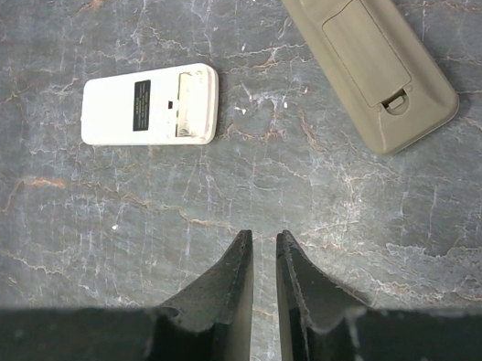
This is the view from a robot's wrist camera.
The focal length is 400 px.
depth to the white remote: 28.4 centimetres
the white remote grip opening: 5.4 centimetres
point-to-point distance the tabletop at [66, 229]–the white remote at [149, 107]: 15.7 centimetres
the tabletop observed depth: 36.0 centimetres
